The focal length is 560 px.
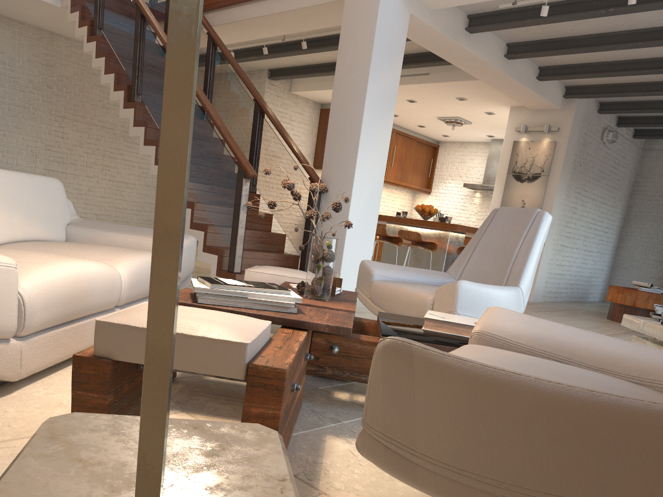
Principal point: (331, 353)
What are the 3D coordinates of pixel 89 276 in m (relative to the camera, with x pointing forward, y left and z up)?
(2.30, 0.98, 0.31)

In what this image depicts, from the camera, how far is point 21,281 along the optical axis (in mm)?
1901

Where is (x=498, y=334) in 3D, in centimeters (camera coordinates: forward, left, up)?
(175, -52, 6)

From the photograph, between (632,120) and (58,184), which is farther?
(632,120)

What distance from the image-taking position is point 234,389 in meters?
2.36

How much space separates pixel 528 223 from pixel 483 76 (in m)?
4.35

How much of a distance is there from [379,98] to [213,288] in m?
4.05

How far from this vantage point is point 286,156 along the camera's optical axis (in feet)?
19.3

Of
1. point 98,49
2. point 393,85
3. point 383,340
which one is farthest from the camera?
point 98,49

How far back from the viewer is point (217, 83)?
657 cm

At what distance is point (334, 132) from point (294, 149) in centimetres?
48

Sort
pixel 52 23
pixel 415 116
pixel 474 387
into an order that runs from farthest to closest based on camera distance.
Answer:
1. pixel 415 116
2. pixel 52 23
3. pixel 474 387

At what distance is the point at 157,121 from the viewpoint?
586 cm

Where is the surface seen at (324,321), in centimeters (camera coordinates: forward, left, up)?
(201, 3, 12)

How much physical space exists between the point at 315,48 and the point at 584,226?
16.9 feet

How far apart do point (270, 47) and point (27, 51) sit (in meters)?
3.55

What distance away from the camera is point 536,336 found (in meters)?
1.73

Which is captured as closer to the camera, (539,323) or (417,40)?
(539,323)

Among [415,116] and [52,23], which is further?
[415,116]

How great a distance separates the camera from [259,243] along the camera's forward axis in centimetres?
580

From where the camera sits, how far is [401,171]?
1186cm

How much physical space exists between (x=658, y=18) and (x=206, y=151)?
14.6 ft

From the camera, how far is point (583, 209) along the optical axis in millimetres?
9047
